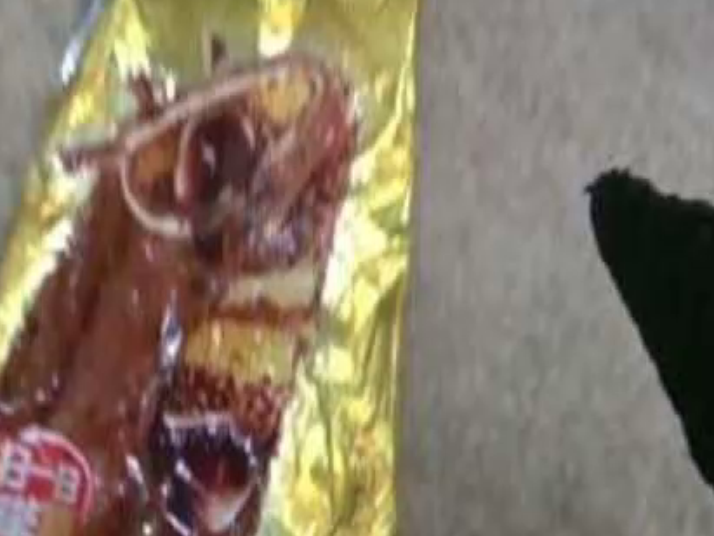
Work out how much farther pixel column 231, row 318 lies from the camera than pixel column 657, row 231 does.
0.031m.
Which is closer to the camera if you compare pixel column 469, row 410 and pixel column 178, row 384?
Pixel column 178, row 384.
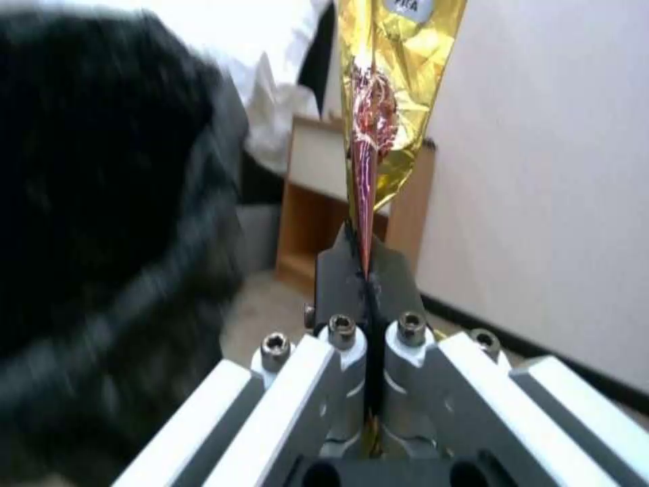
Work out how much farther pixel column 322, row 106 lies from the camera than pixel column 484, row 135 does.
0.306m.
